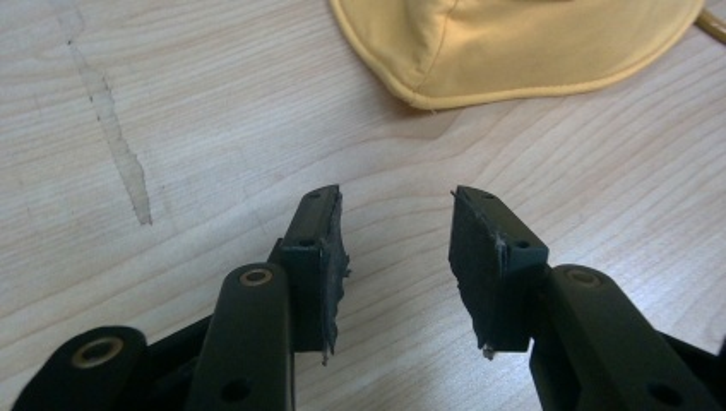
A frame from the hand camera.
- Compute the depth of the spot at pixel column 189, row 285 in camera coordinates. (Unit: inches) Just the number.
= 5.5
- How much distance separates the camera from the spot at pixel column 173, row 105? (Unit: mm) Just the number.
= 158
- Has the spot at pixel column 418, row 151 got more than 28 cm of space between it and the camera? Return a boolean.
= False
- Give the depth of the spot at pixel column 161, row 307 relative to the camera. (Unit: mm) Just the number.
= 138
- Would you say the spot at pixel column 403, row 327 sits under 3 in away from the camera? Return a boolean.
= False
